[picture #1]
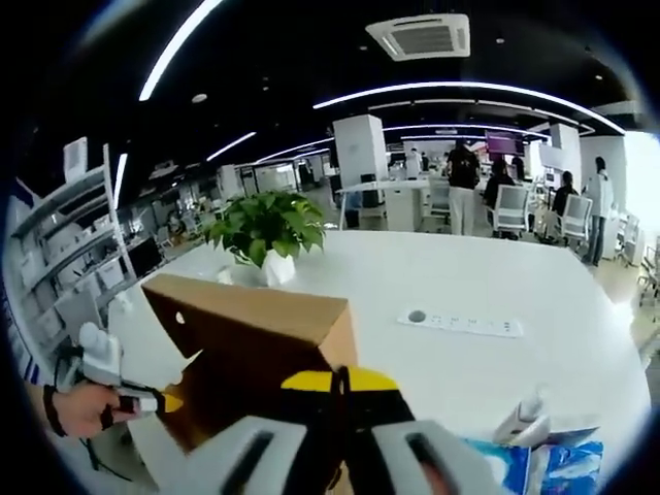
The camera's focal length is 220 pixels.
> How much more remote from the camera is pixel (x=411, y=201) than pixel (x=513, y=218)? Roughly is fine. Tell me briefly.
1.0 metres.
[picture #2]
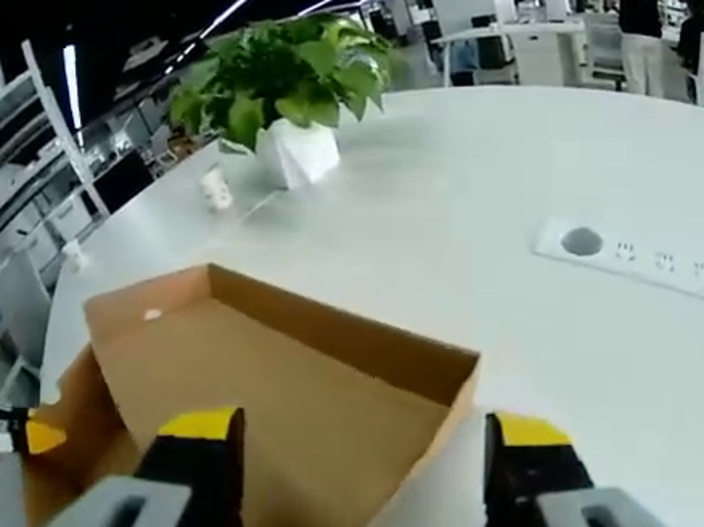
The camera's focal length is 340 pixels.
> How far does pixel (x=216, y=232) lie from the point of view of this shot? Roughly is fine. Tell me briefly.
Close to 0.6 metres.
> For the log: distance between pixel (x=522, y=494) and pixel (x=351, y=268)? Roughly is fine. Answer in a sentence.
It's about 0.3 metres.
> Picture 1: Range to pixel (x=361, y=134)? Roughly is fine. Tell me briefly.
Depth: 4.7 metres.
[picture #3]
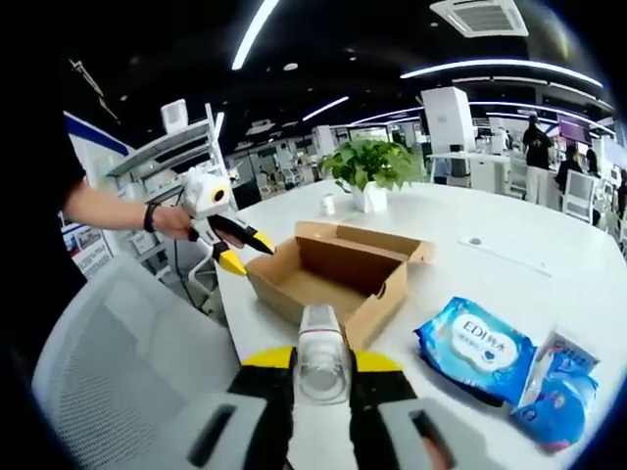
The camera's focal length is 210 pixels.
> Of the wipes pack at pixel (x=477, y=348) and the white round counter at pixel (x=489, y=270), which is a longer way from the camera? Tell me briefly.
Looks like the white round counter.
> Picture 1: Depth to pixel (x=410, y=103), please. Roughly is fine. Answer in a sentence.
I'd say 3.9 metres.
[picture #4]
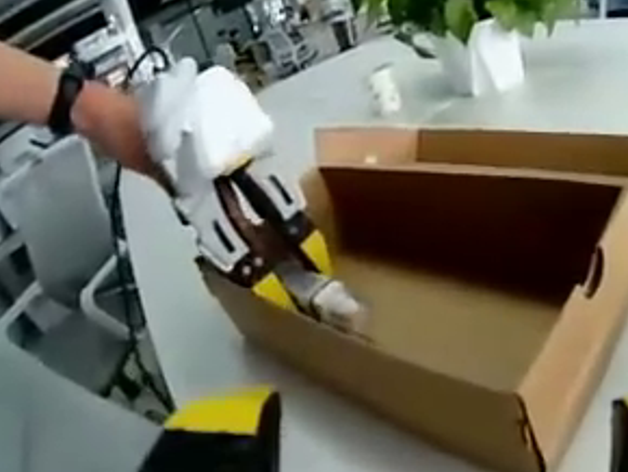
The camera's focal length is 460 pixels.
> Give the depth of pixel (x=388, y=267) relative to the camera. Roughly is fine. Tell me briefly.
Roughly 0.4 metres.
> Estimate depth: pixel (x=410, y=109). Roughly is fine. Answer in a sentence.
It's roughly 0.8 metres from the lens.
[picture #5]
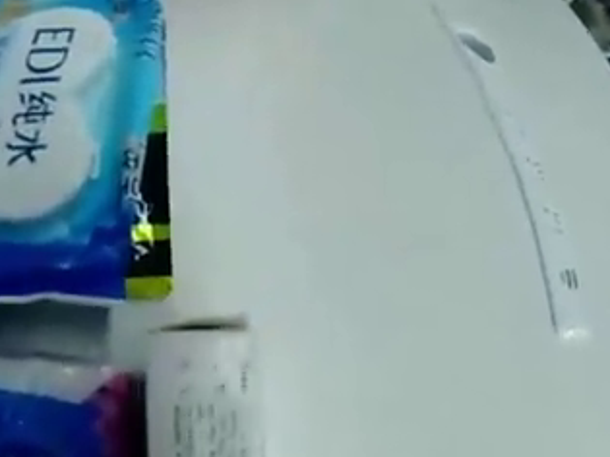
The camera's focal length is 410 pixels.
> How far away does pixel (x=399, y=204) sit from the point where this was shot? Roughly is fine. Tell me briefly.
0.2 metres, roughly.
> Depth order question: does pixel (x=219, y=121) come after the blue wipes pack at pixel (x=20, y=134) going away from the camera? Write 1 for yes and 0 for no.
1
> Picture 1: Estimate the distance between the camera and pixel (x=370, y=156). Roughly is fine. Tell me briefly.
Looks like 4.9 metres.
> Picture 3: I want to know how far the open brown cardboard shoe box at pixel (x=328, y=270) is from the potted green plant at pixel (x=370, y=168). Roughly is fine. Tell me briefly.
Around 0.4 metres, point to point.
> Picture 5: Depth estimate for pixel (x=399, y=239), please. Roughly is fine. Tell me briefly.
Maybe 0.2 metres.
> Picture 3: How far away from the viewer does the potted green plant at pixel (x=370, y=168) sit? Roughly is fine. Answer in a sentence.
That's 0.7 metres.
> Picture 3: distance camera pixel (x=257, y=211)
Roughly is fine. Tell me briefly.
1.3 metres, roughly.
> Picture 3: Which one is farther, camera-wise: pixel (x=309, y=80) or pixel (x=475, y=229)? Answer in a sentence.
Pixel (x=309, y=80) is more distant.
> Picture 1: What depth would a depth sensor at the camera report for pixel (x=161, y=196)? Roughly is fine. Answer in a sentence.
The depth is 4.2 metres.
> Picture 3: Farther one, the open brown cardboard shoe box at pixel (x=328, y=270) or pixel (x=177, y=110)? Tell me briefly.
Pixel (x=177, y=110), I'd say.
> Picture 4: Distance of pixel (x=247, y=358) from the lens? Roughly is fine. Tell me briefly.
About 0.4 metres from the camera.
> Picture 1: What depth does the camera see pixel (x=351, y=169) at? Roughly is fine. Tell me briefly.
Depth: 5.3 metres.
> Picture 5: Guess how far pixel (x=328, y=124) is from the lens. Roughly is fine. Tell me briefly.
Somewhere near 0.2 metres.
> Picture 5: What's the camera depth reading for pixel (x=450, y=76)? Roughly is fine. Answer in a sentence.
The depth is 0.3 metres.
